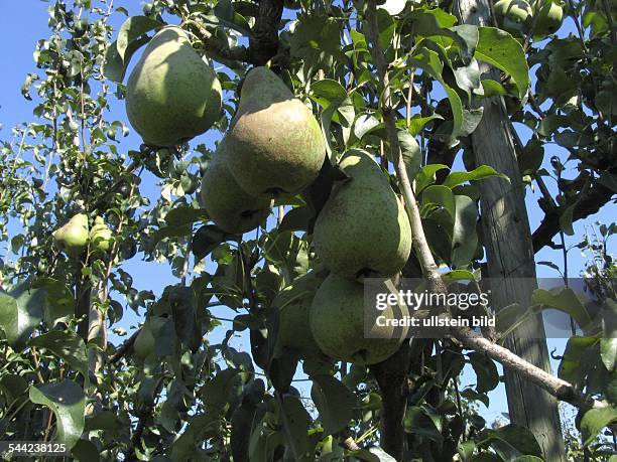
Q: How long do you think the cluster of pears at (347, 259) is, in centimeters? No need to be exact.
A: 16 cm
Q: Estimate the green pear at (273, 138)'s real width, not how big it looks in the image. (Unit: centimeters) No need to be exact.
A: 7 cm
Q: I'd like the distance from the camera to the green pear at (273, 138). (Unit: centimeters) No need to be exact.
A: 77 cm
